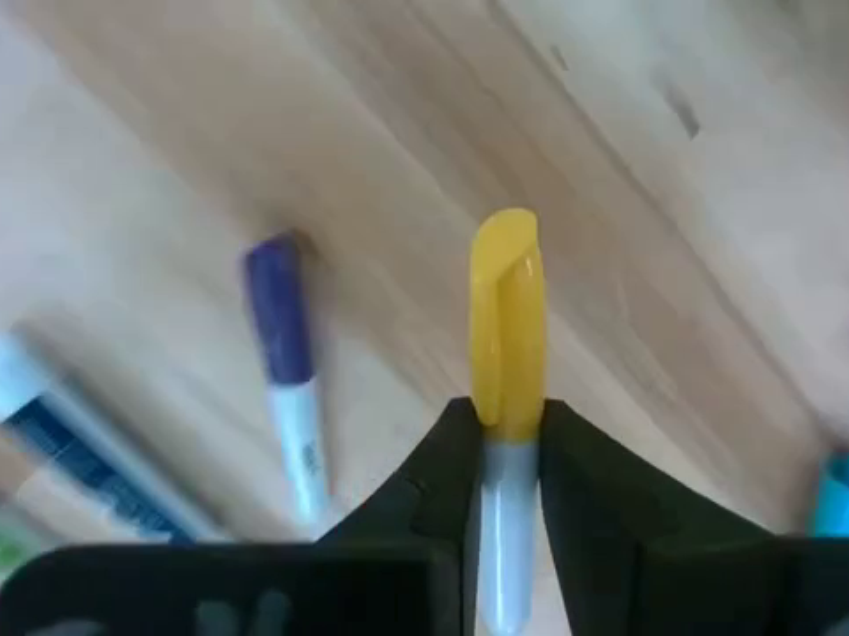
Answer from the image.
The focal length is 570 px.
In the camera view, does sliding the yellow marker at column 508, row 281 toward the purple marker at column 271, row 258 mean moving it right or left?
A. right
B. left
B
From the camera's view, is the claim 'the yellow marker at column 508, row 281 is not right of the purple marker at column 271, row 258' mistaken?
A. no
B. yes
B
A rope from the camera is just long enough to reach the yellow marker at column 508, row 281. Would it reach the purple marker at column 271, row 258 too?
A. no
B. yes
A
